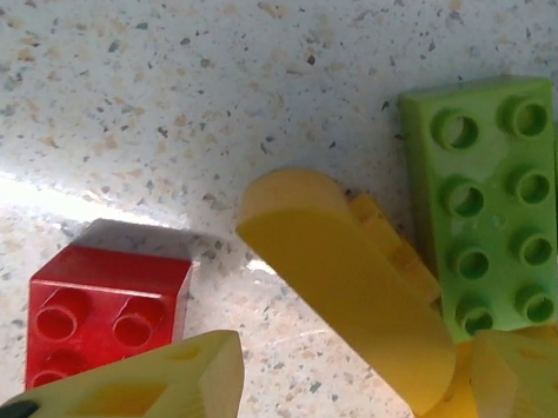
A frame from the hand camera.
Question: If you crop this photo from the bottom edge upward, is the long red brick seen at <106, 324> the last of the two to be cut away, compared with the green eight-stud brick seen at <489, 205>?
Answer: No

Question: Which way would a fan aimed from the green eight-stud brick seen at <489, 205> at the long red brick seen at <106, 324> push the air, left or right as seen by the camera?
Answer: Left

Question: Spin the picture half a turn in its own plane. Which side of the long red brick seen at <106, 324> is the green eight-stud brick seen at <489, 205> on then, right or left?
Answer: Left

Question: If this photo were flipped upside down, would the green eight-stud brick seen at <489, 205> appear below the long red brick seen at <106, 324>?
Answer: Yes

